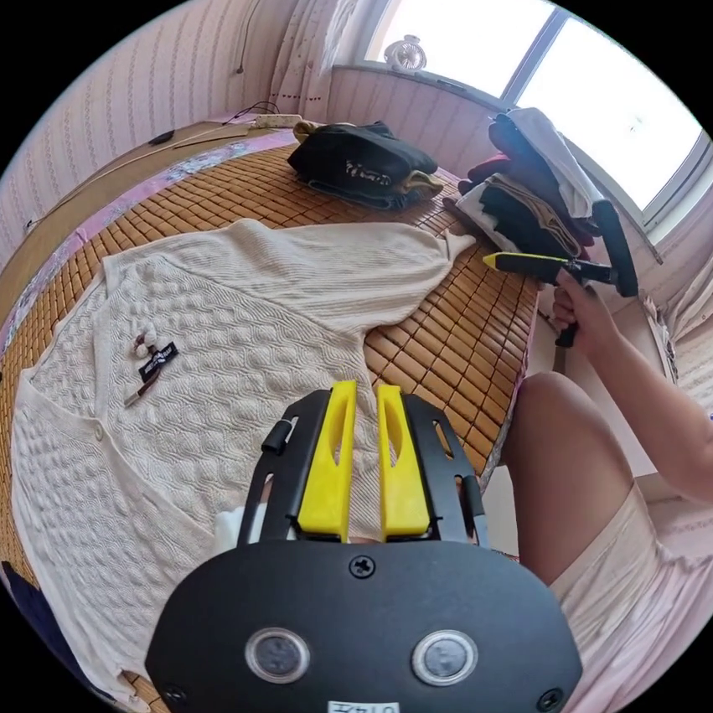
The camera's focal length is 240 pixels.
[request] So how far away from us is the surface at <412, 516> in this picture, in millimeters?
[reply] 57 mm
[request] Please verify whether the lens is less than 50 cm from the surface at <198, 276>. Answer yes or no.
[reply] yes
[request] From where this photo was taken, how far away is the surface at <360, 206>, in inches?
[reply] 15.8 in
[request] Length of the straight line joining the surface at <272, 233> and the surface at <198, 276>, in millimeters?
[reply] 116 mm
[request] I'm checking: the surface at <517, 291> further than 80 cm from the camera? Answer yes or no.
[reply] no
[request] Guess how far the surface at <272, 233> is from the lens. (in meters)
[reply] 0.299 m
